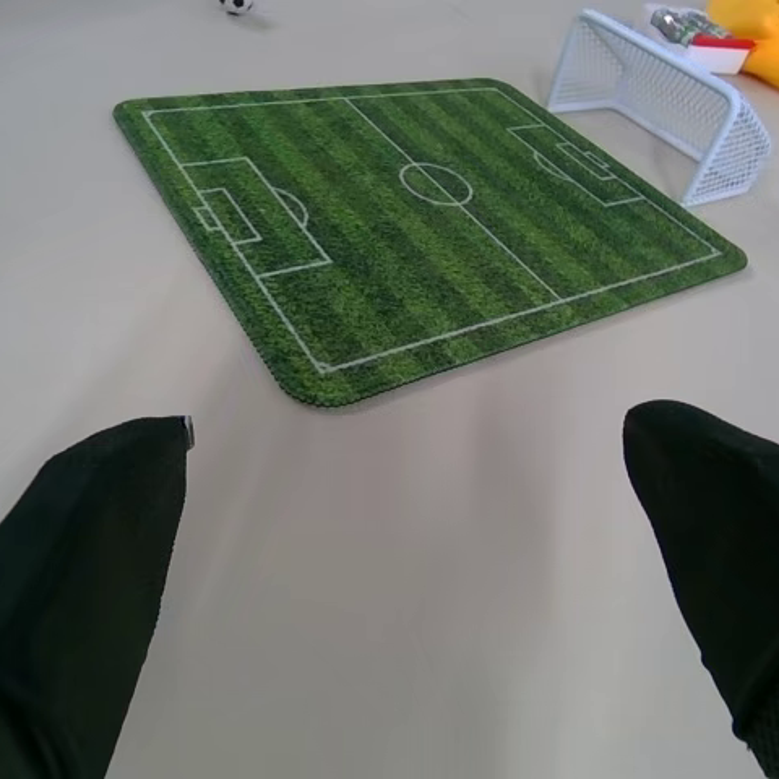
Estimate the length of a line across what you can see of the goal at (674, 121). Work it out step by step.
True size ≈ 12.5 cm
Opposite edges: (565, 44), (755, 179)
Apparent size = sqrt((755 - 565)^2 + (179 - 44)^2) = 233 px
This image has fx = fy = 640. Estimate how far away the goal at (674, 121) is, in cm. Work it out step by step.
Distance from the camera = focal length * true size / apparent size = 640 * 12.5 / 233 = 34.3 cm
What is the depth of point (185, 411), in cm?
17.8
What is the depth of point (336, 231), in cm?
24.9
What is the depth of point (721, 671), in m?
0.078
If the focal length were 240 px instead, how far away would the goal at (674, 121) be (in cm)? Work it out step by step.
Distance from the camera = focal length * true size / apparent size = 240 * 12.5 / 233 = 12.9 cm
